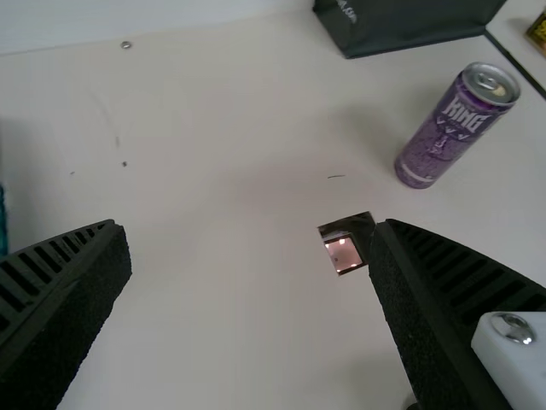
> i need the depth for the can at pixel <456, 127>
Maybe 32.3 centimeters.
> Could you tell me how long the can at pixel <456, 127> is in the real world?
Best guess, 15.6 centimeters.
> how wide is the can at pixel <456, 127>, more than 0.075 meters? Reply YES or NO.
NO.
